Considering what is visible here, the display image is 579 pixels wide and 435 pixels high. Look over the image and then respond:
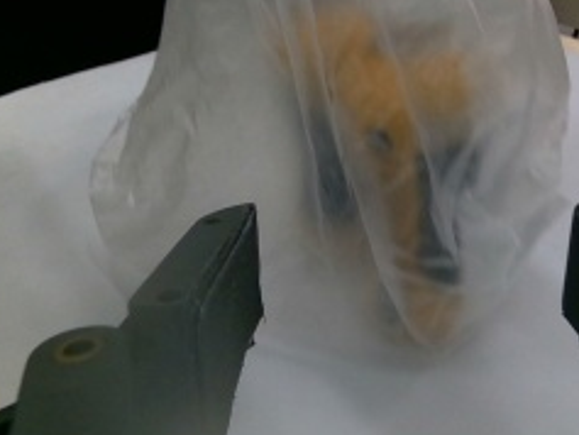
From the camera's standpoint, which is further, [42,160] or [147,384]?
[42,160]

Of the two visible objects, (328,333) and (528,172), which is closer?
(528,172)

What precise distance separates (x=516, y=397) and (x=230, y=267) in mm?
189

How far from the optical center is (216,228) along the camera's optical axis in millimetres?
93

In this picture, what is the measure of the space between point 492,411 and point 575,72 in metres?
0.338

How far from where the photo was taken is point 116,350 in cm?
6.8

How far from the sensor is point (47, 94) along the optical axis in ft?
1.782

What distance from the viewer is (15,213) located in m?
0.393

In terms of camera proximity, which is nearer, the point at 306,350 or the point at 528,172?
the point at 528,172

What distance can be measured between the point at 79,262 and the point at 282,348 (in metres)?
0.149

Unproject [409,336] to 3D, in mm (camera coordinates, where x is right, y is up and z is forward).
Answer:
(56, -55, 244)

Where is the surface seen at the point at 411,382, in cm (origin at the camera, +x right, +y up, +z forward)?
(5.6, -7.5, 23.8)

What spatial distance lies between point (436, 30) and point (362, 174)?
2.15 inches

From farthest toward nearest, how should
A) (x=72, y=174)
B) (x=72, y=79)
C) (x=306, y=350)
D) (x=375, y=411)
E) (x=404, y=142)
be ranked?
(x=72, y=79)
(x=72, y=174)
(x=306, y=350)
(x=375, y=411)
(x=404, y=142)

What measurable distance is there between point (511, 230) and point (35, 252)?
0.289m

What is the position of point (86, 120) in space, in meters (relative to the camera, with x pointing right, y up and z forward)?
(-0.173, 0.084, 0.488)

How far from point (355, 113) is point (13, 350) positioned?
22.7 cm

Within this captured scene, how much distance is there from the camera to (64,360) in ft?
0.221

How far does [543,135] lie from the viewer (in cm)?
20.1

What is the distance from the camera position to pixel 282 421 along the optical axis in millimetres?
236

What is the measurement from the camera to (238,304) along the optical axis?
88 millimetres

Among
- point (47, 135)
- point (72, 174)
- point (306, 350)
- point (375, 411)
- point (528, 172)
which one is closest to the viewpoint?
point (528, 172)

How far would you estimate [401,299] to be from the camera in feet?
0.710
